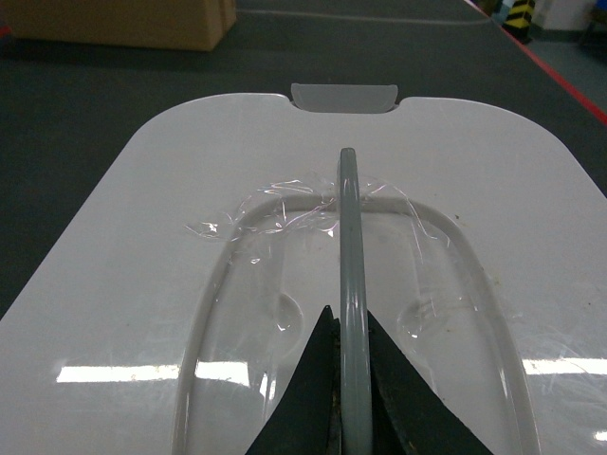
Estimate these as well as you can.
In three-dimensional space, how far apart are the spot at pixel x=169, y=316 and the spot at pixel x=50, y=217? Reply in plain English.
Around 41.0 cm.

How far back from the lens is the spot at pixel x=169, y=316? Reply in plain English.
Somewhere near 12.6 cm.

How far off is the spot at pixel x=114, y=402 from whoever took this picture? Reply in plain English.
Roughly 10.6 cm from the viewpoint.

Looking at this photo, what's the depth of the spot at pixel x=275, y=341? Reply in plain English.
12.2 cm, roughly.

What's the camera's distance to the spot at pixel x=410, y=292? Reply in plain English.
Around 13.5 cm.

When you look at this photo, can you tell me which of the two, the spot at pixel x=121, y=247 or the spot at pixel x=252, y=190, is positioned farther away from the camera that took it? Reply in plain English.
That's the spot at pixel x=252, y=190.

